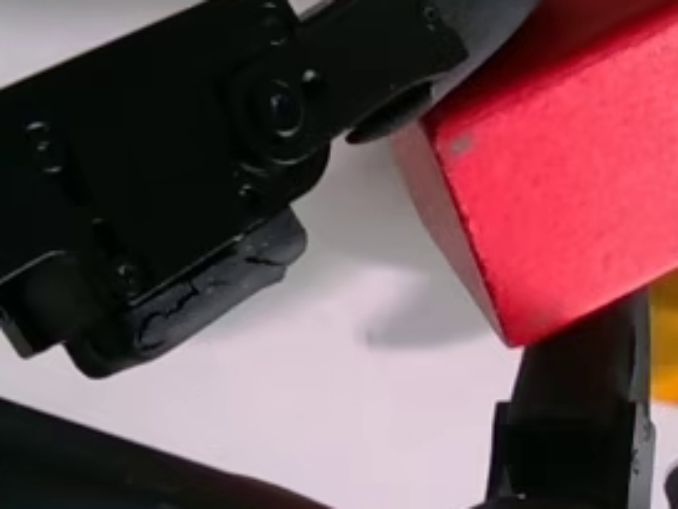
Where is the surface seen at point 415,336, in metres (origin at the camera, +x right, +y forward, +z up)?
(0.027, 0.342, -0.029)

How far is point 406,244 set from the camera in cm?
30.5

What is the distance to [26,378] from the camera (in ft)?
1.219

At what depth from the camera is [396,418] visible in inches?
15.02

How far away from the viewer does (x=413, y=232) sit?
30.1cm

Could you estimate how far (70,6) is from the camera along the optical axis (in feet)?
0.812

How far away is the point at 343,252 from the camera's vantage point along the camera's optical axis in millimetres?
310

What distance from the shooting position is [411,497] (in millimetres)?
431

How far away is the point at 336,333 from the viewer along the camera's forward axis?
1.125 ft

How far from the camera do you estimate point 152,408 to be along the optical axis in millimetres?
384
